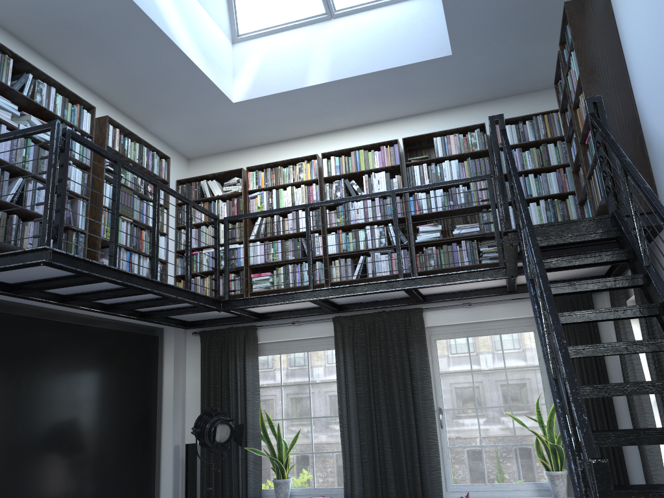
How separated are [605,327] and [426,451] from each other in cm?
200

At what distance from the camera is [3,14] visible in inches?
173

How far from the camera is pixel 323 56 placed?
5.71m

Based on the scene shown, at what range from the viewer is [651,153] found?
3580 mm

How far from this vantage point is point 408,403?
547 cm

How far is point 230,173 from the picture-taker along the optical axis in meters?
6.65

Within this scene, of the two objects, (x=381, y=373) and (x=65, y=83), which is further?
(x=381, y=373)

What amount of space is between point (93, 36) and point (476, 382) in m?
4.66

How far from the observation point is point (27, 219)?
171 inches

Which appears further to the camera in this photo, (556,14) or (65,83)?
(65,83)

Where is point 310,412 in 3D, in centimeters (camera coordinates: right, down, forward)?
(-23, 195, 599)

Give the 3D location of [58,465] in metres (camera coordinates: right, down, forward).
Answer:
(-2.20, 1.92, 4.61)

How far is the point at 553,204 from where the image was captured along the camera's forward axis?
5450 mm

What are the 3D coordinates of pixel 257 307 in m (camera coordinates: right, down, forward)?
(-0.69, 0.76, 5.36)

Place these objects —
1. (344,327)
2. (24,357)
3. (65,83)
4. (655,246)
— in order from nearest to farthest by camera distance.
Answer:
(655,246)
(24,357)
(65,83)
(344,327)

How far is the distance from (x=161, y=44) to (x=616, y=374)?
4.93 m

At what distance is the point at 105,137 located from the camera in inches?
203

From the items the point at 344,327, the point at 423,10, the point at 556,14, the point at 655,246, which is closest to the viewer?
the point at 655,246

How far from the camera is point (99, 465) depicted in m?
5.05

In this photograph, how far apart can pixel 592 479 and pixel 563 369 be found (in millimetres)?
467

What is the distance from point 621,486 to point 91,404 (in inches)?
174

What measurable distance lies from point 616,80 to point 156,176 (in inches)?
167

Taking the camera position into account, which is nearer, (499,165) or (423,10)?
(499,165)
